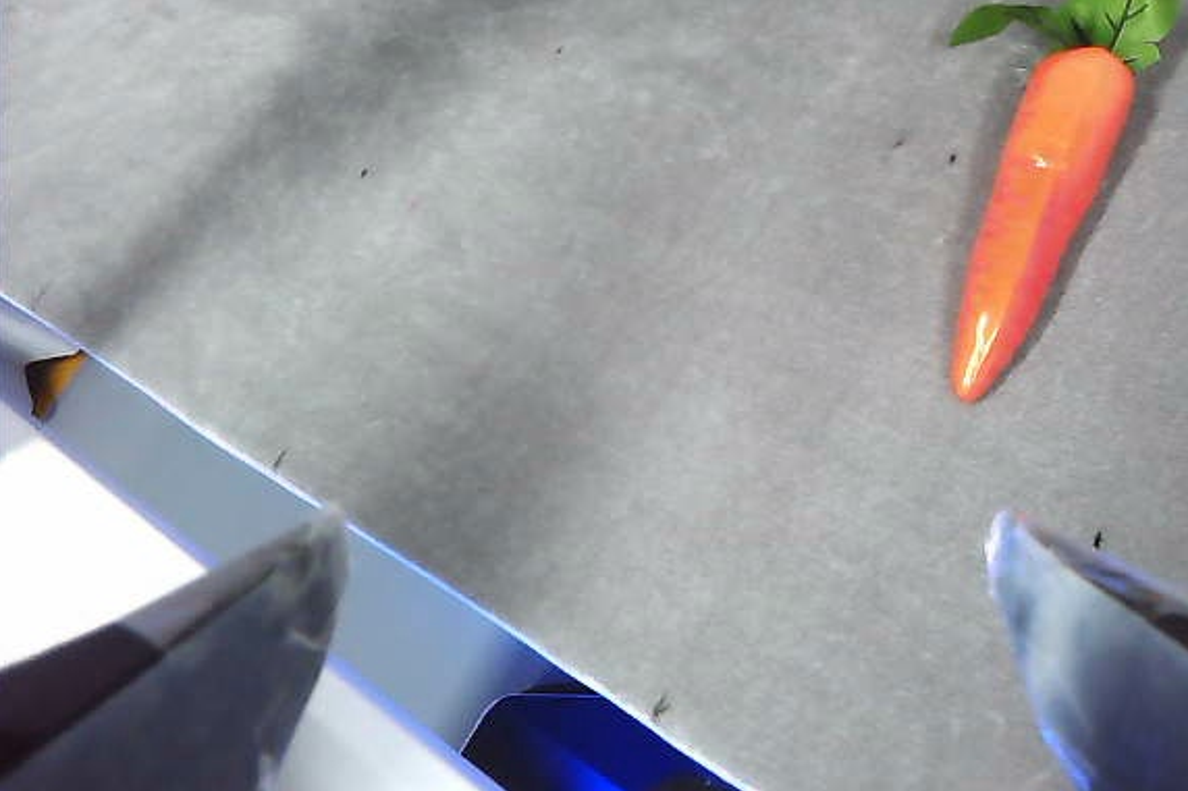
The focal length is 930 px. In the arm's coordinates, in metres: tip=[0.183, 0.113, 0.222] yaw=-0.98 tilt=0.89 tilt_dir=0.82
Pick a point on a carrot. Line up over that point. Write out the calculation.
Carrot: pixel (1037, 206)
Going straight down, the gripper lands at: (842, 724)
Offset right in the picture ≈ 0.087 m
Offset up in the picture ≈ 0.169 m
Picture right, in the arm's axes = (cos(yaw), sin(yaw)) = (cos(-0.98), sin(-0.98)) = (0.557, -0.830)
Picture up, in the arm's axes = (-sin(yaw), cos(yaw)) = (0.830, 0.557)
Move = offset right × picture right + offset up × picture up = 0.087 × (0.557, -0.830) + 0.169 × (0.830, 0.557) = (0.189, 0.022) m
Target = tip + move = (0.183, 0.113) + (0.189, 0.022) = (0.372, 0.135) m
Length of the move = √(0.189² + 0.022²) = 0.190 m
Lined up before moving (within 0.02 m)? 0.190 ≥ 0.02, so no
